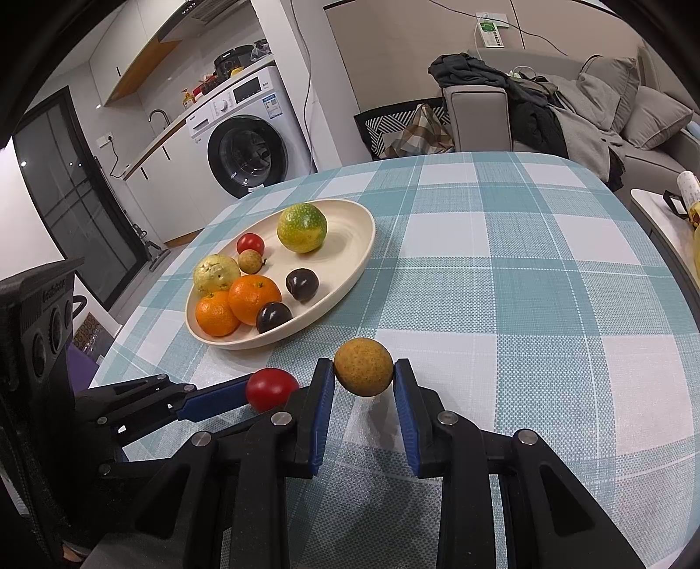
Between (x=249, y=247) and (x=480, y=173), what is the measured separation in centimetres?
29.9

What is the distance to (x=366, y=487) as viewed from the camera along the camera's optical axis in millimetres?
107

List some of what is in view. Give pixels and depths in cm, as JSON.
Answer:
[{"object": "round tan fruit", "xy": [363, 366], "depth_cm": 11.1}, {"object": "cream oval plate", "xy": [354, 271], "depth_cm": 17.6}, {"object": "washing machine", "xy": [244, 148], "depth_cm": 125.4}, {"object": "red tomato", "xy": [271, 388], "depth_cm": 13.3}]

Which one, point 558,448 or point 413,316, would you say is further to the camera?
point 413,316

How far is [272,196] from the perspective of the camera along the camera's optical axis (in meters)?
0.46

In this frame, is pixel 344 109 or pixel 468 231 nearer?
pixel 468 231

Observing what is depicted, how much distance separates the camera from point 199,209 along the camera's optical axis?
5.233 ft

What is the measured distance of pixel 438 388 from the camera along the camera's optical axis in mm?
134

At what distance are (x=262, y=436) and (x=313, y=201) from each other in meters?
0.27

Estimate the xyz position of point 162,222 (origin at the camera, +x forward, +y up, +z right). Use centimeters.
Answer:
(179.8, 71.0, -175.8)

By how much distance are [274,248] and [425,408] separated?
0.831 ft

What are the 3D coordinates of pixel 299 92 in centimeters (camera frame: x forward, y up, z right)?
(87.6, 91.3, -27.7)

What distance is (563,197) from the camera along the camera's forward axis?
21.9 cm

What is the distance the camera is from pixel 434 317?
167 millimetres

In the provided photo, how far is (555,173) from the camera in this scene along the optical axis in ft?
0.85

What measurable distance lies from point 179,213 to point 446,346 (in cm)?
226.9

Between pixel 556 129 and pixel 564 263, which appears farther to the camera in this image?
pixel 556 129

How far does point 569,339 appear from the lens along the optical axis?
0.407ft
